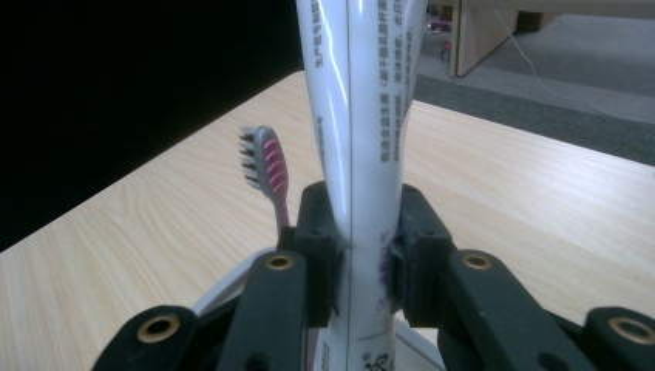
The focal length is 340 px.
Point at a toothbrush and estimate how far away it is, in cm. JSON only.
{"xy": [263, 159], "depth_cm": 13.0}
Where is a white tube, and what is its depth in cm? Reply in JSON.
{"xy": [360, 34], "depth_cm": 7.1}
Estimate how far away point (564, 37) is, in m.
1.700
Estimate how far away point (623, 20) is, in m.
1.700
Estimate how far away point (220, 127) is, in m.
0.498
